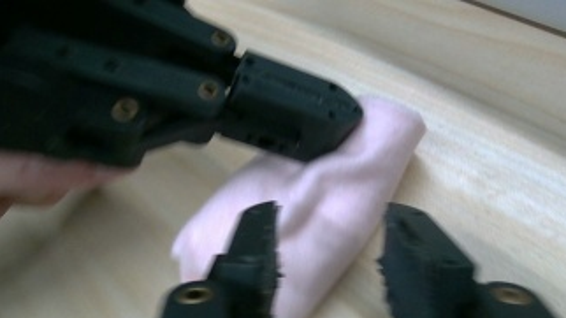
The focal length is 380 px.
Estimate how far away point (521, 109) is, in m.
0.139
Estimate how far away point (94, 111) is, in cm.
8.6
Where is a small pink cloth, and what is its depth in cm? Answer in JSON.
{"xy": [331, 192], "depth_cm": 12.0}
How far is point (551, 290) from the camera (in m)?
0.117
